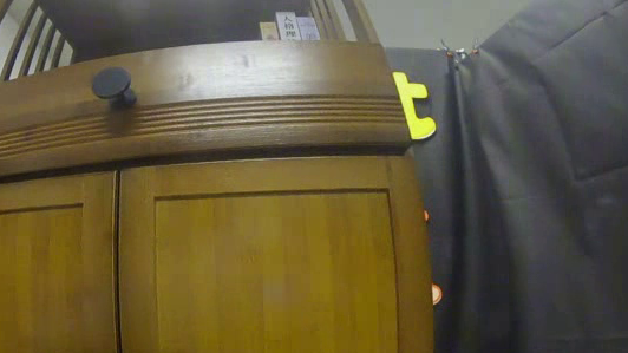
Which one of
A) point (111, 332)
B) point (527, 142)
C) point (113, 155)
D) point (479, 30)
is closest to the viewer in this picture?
point (111, 332)

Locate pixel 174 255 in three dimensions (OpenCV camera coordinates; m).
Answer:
(-0.117, 0.074, 0.296)

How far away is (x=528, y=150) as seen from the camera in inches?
34.63

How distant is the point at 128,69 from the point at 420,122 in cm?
100.8

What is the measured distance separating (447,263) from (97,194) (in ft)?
3.19

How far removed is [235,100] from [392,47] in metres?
1.18

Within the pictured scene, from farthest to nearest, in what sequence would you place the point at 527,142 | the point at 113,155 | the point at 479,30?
1. the point at 479,30
2. the point at 527,142
3. the point at 113,155

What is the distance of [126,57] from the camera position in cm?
37.1

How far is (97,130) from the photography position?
1.076 ft

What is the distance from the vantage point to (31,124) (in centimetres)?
32.3

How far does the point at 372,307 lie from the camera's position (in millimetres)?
303

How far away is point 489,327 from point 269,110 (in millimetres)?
894

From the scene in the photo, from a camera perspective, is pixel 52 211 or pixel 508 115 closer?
pixel 52 211

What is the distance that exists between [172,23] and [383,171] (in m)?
0.67

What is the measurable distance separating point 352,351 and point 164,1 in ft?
2.60

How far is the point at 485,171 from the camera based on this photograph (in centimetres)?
103.9

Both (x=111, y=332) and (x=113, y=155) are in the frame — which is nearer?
(x=111, y=332)

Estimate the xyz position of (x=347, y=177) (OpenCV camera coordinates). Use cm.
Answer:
(3.0, 0.0, 34.1)

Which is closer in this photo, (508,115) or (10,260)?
(10,260)

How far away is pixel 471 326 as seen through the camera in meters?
0.94

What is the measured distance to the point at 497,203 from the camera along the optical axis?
0.95 metres

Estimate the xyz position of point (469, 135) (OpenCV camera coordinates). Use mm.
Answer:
(506, -171, 1161)

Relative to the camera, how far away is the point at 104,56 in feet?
2.56
